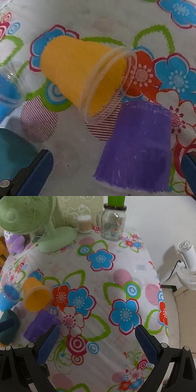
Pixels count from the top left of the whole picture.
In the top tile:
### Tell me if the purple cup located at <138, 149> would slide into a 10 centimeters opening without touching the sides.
yes

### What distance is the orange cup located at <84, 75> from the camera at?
11.0 centimeters

